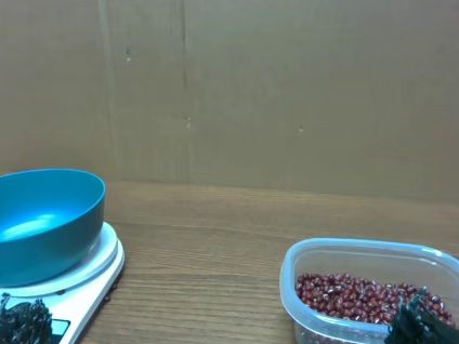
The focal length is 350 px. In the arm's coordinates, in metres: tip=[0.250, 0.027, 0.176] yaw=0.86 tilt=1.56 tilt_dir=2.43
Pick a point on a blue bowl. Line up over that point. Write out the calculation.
Blue bowl: pixel (12, 228)
Going straight down, the gripper lands: below the picture
Error right in the picture ≈ -0.249 m
Error up in the picture ≈ 0.283 m
Picture right, in the arm's axes = (cos(yaw), sin(yaw)) = (cos(0.86), sin(0.86)) = (0.652, 0.758)
Picture up, in the arm's axes = (-sin(yaw), cos(yaw)) = (-0.758, 0.652)
Move = error right · picture right + error up · picture up = -0.249 · (0.652, 0.758) + 0.283 · (-0.758, 0.652) = (-0.377, -0.004) m
New position = tip + move = (0.250, 0.027) + (-0.377, -0.004) = (-0.127, 0.023) m
Distance to move = √((-0.377)² + (-0.004)²) = 0.377 m
Already lined up (within 0.02 m)? 0.377 ≥ 0.02, so no
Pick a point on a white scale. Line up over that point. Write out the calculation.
White scale: pixel (71, 293)
Going straight down, the gripper lands: below the picture
Error right in the picture ≈ -0.149 m
Error up in the picture ≈ 0.199 m
Picture right, in the arm's axes = (cos(yaw), sin(yaw)) = (cos(0.86), sin(0.86)) = (0.652, 0.758)
Picture up, in the arm's axes = (-sin(yaw), cos(yaw)) = (-0.758, 0.652)
Move = error right · picture right + error up · picture up = -0.149 · (0.652, 0.758) + 0.199 · (-0.758, 0.652) = (-0.248, 0.017) m
New position = tip + move = (0.250, 0.027) + (-0.248, 0.017) = (0.002, 0.044) m
Distance to move = √((-0.248)² + 0.017²) = 0.249 m
Already lined up (within 0.02 m)? 0.249 ≥ 0.02, so no
